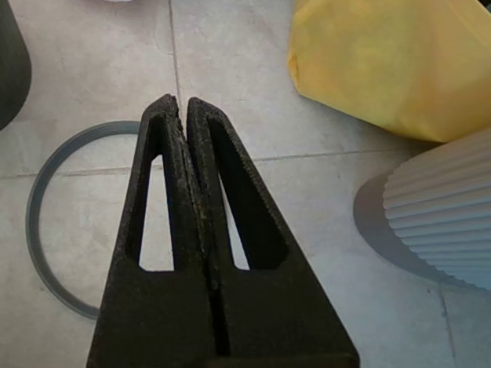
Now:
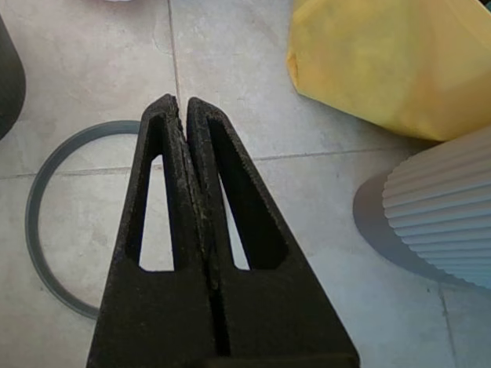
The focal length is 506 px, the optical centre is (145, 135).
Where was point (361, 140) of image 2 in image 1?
[362, 141]
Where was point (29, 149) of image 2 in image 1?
[30, 149]
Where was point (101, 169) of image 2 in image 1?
[102, 169]
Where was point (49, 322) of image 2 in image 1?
[50, 322]
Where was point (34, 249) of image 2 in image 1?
[34, 249]
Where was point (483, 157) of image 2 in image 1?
[484, 158]
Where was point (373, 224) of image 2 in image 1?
[374, 225]
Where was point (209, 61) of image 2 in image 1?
[209, 62]
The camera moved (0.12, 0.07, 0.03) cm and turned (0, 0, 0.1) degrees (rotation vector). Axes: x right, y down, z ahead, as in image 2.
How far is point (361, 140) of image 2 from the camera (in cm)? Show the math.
Same point in image 1: (362, 141)
Lens distortion: small
Without the rotation = (362, 141) rotated by (0, 0, -0.1) degrees = (362, 141)
Disparity in x = 362 - 361 = 1 px, too small to triangulate
Depth ≈ 67.2 cm
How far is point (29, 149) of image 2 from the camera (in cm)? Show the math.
Same point in image 1: (30, 149)
Lens distortion: small
Without the rotation = (30, 149) rotated by (0, 0, -0.1) degrees = (30, 149)
Disparity in x = 30 - 29 = 1 px, too small to triangulate
Depth ≈ 67.2 cm
